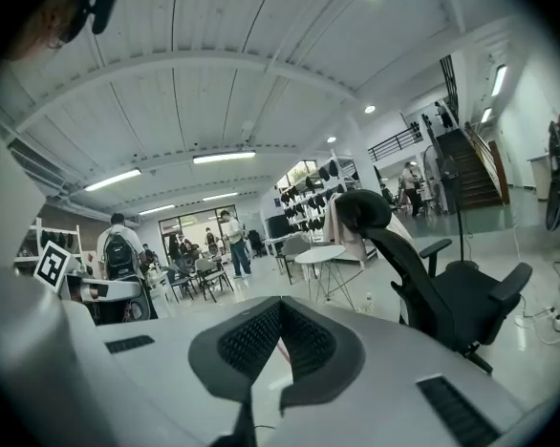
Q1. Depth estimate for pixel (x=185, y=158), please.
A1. 2.453 metres from the camera.

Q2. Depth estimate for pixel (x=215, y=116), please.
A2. 1.859 metres from the camera.

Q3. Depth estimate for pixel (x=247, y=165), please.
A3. 3.912 metres from the camera.

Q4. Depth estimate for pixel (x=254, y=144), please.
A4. 3.009 metres from the camera.

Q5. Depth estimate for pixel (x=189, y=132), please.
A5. 1.987 metres from the camera.

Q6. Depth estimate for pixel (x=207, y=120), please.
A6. 1.901 metres from the camera.

